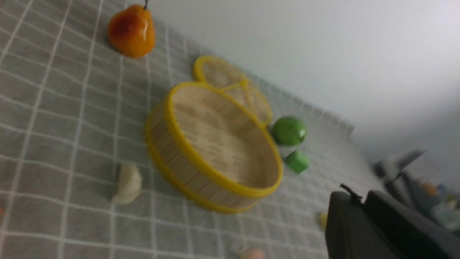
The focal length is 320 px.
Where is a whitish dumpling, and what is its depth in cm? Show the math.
Location: (127, 184)
Opposite edges: (123, 205), (133, 163)
Apparent span = sqrt((133 - 123)^2 + (205 - 163)^2) = 43 px
Real span: about 5.3 cm
Distance from the camera = focal length * real span / apparent span = 320 * 5.3 / 43 = 39.4 cm
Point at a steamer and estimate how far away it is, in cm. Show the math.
Location: (179, 169)
Opposite edges: (156, 105), (269, 194)
Apparent span = sqrt((269 - 156)^2 + (194 - 105)^2) = 144 px
Real span: about 20.9 cm
Distance from the camera = focal length * real span / apparent span = 320 * 20.9 / 144 = 46.4 cm
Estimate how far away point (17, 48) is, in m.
0.416
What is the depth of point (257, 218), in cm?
53.8
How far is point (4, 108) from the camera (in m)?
0.354
